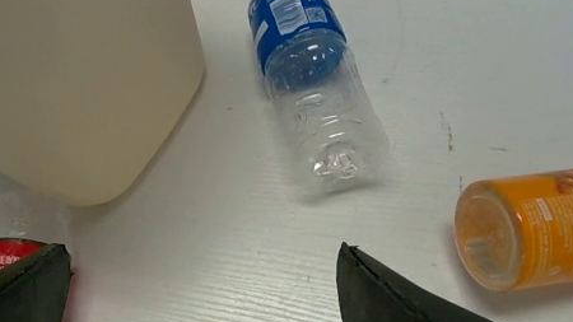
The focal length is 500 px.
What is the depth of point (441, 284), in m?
0.32
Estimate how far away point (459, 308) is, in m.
0.10
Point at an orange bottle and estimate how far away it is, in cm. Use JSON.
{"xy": [548, 227], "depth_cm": 24.9}
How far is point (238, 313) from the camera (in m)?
0.34
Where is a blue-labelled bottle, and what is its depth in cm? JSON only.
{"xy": [316, 82], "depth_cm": 37.0}
